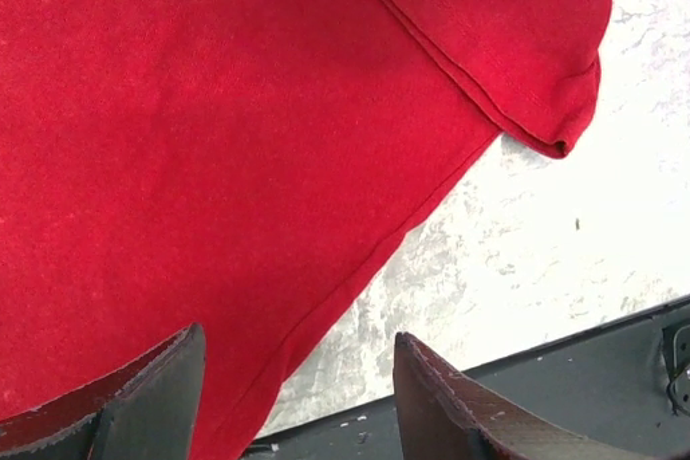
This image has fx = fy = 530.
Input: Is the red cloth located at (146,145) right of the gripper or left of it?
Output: left
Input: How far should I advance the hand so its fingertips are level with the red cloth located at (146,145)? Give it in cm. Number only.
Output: 11.2
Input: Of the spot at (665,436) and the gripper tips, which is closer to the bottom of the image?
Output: the spot at (665,436)
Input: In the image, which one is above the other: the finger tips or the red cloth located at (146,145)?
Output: the red cloth located at (146,145)
